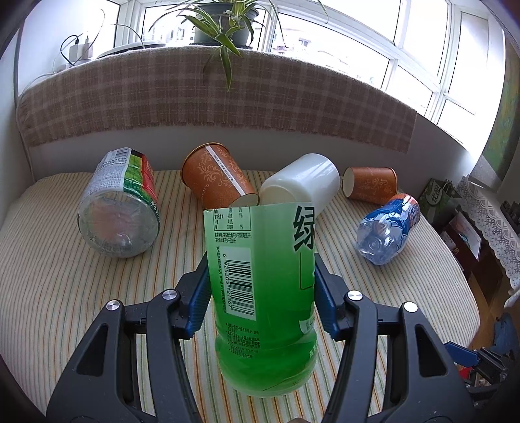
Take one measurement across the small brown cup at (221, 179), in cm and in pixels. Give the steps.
True span ≈ 5.6 cm
Edge pixels: (197, 196), (239, 168)
Apparent span = √((239 − 197)² + (196 − 168)²) = 50 px
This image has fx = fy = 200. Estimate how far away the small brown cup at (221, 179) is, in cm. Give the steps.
Distance = focal length × true span / apparent span = 200 × 5.6 / 50 = 22.4 cm
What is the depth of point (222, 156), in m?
0.219
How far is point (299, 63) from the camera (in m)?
0.257
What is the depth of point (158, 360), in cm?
4.1
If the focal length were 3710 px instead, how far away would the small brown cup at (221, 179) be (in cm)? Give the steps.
Distance = focal length × true span / apparent span = 3710 × 5.6 / 50 = 415.5 cm
